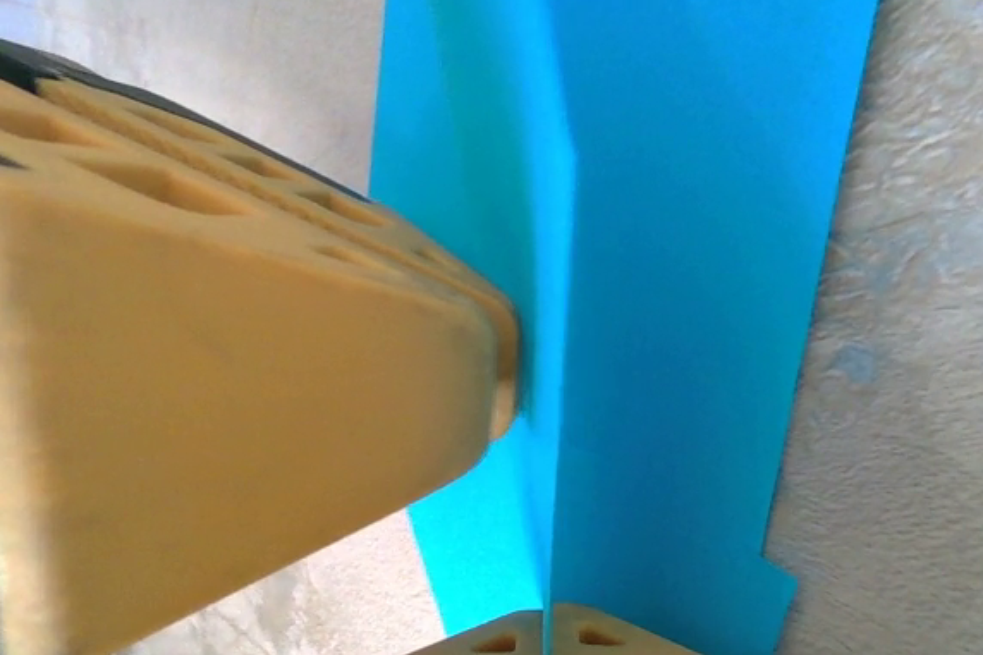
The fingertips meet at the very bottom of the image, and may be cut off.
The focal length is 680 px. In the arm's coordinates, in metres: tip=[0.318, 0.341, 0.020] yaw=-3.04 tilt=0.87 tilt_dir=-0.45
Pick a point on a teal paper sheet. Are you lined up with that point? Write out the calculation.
Teal paper sheet: pixel (624, 148)
Spot straight below the gripper: (593, 620)
Error right in the image ≈ 0.016 m
Error up in the image ≈ 0.063 m
Image right, in the arm's axes = (cos(yaw), sin(yaw)) = (cos(-3.04), sin(-3.04)) = (-0.995, -0.101)
Image up, in the arm's axes = (-sin(yaw), cos(yaw)) = (0.101, -0.995)
Move = error right × image right + error up × image up = 0.016 × (-0.995, -0.101) + 0.063 × (0.101, -0.995) = (-0.010, -0.064) m
Target = tip + move = (0.318, 0.341) + (-0.010, -0.064) = (0.308, 0.277) m
Length of the move = √((-0.010)² + (-0.064)²) = 0.065 m
Lined up (within 0.02 m)? 0.065 ≥ 0.02, so no
